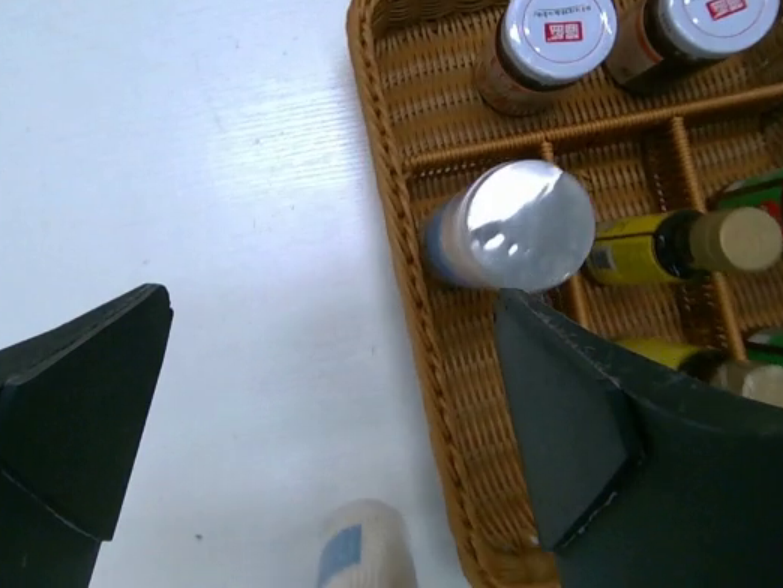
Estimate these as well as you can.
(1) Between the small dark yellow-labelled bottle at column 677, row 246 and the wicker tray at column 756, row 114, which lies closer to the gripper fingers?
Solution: the small dark yellow-labelled bottle
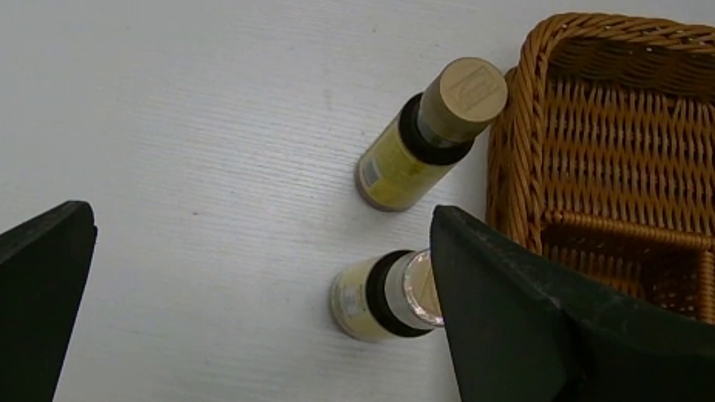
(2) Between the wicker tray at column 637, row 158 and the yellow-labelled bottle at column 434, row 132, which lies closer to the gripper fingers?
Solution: the yellow-labelled bottle
